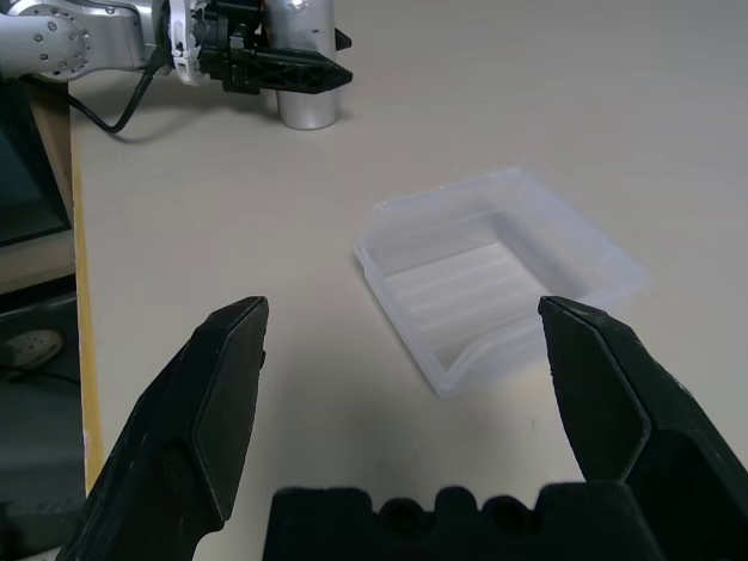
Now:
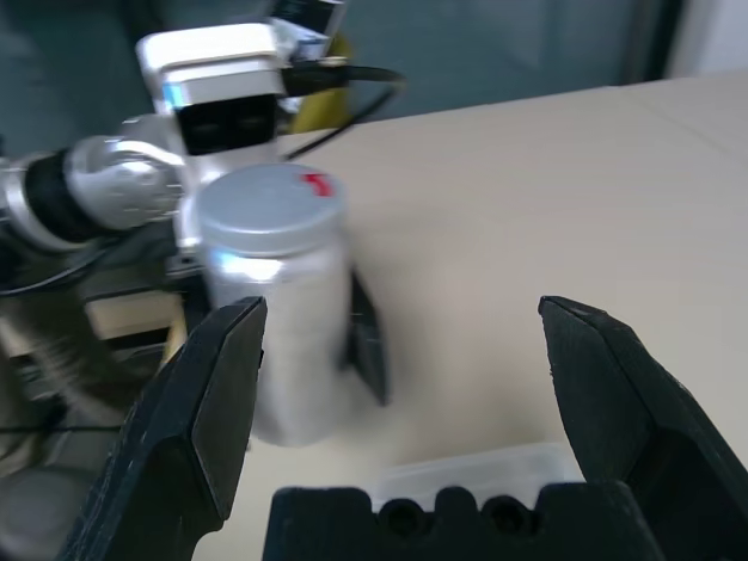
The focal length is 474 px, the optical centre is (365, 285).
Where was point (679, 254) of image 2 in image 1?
[549, 75]
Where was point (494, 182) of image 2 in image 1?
[378, 40]
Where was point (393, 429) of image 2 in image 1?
[349, 208]
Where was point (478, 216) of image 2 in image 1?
[372, 64]
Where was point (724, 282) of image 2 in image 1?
[587, 88]
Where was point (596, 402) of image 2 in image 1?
on the gripper
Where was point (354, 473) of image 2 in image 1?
[322, 243]
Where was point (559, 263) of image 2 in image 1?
[456, 88]
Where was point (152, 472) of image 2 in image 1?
on the gripper
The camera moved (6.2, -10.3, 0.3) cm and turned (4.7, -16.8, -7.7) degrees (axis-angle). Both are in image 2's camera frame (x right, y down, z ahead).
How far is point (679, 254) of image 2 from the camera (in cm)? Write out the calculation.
Match in image 1: (549, 75)
Lens distortion: small
Without the rotation = (549, 75) rotated by (-4.7, 16.8, 7.7) degrees = (755, 126)
Shift in y = 126 - 254 = -128 px
Pixels from centre = 126 - 285 = -159 px
Depth = (focal length * move down - pixels from centre * move ahead) / shift = (474 * (-10.3) - (-159) * 0.3) / (-128) = (-4882.2 - (-47.7)) / (-128) = -4834.5 / (-128) = 37.8 cm
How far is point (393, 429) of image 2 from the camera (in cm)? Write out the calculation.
Match in image 1: (349, 208)
Lens distortion: small
Without the rotation = (349, 208) rotated by (-4.7, 16.8, 7.7) degrees = (498, 254)
Shift in y = 254 - 429 = -175 px
Pixels from centre = 254 - 285 = -31 px
Depth = (focal length * move down - pixels from centre * move ahead) / shift = (474 * (-10.3) - (-31) * 0.3) / (-175) = (-4882.2 - (-9.3)) / (-175) = -4872.9 / (-175) = 27.8 cm
